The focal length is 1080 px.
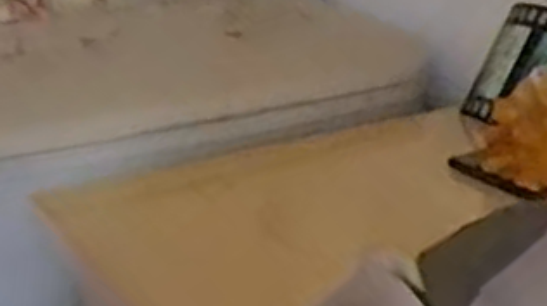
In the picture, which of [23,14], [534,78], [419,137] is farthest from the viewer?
[23,14]

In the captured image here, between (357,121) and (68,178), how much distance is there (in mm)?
333

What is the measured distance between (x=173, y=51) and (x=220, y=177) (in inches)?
8.71

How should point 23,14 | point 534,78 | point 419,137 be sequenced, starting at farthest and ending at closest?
point 23,14
point 419,137
point 534,78

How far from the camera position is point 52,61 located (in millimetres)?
1322

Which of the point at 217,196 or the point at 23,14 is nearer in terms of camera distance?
the point at 217,196

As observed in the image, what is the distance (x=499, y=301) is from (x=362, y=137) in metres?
0.883

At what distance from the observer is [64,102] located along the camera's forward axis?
131.5cm

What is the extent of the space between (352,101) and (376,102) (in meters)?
0.030

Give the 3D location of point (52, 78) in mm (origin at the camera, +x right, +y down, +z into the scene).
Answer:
(-268, -90, 1305)

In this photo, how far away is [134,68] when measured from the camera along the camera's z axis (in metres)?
1.318

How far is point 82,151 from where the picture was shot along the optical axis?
109.0cm

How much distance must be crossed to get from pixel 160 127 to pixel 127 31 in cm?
28.3

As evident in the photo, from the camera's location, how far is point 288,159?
119.5cm

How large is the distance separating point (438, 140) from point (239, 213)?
0.785 ft

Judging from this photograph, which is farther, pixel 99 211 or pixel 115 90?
pixel 115 90

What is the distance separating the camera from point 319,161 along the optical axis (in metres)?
1.202

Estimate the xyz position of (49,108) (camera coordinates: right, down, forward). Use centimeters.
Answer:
(-27.3, -5.5, 130.7)

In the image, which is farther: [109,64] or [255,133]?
[109,64]

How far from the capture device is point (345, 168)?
1207 millimetres

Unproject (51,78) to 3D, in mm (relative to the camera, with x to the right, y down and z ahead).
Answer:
(-270, -90, 1304)

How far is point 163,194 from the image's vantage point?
1.177m

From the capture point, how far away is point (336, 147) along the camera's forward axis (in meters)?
1.194
